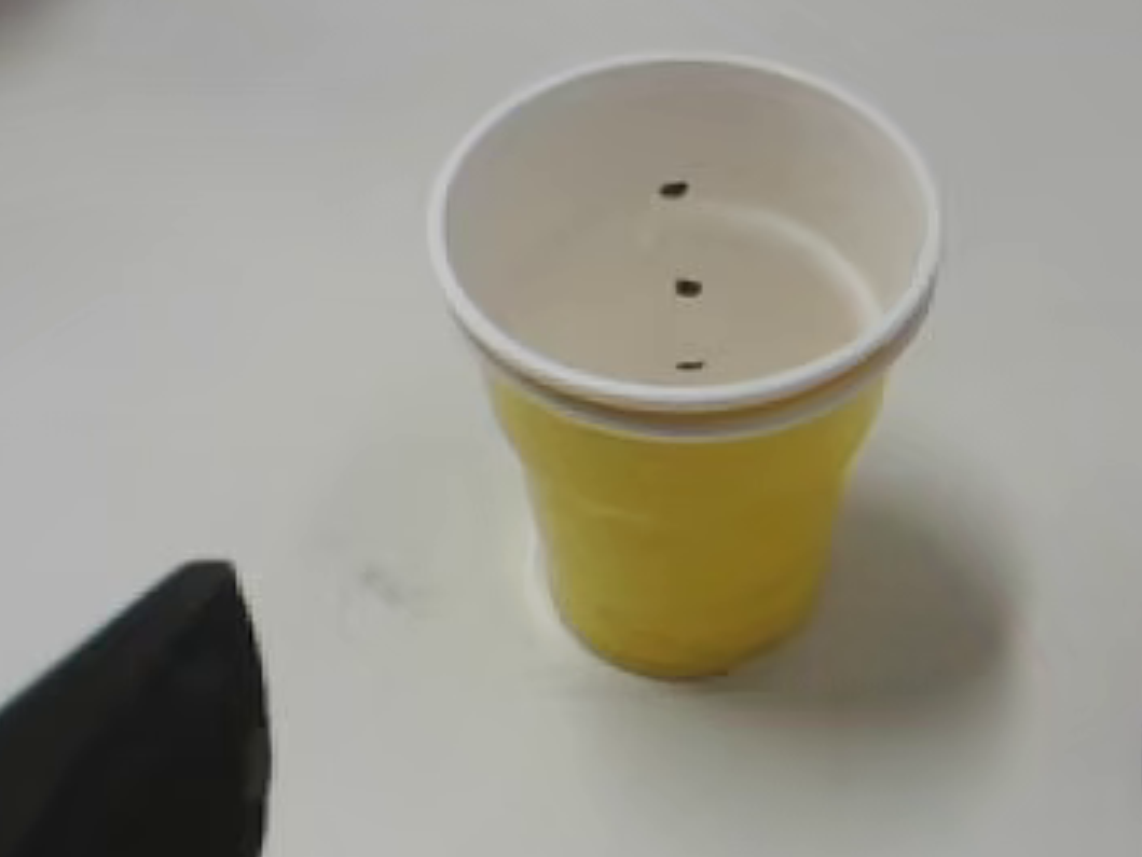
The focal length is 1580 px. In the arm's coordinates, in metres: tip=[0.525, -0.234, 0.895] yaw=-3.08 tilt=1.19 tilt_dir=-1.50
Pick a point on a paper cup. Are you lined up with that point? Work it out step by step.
Paper cup: pixel (687, 247)
Where the gripper would land if lowered straight down: below the image
Gap right in the image ≈ -0.004 m
Gap up in the image ≈ 0.126 m
Image right, in the arm's axes = (cos(yaw), sin(yaw)) = (cos(-3.08), sin(-3.08)) = (-0.998, -0.062)
Image up, in the arm's axes = (-sin(yaw), cos(yaw)) = (0.062, -0.998)
Move = gap right × image right + gap up × image up = -0.004 × (-0.998, -0.062) + 0.126 × (0.062, -0.998) = (0.012, -0.126) m
Goal = tip + move = (0.525, -0.234) + (0.012, -0.126) = (0.537, -0.360) m
Length of the move = √(0.012² + (-0.126)²) = 0.127 m
Lined up (within 0.02 m)? 0.127 ≥ 0.02, so no
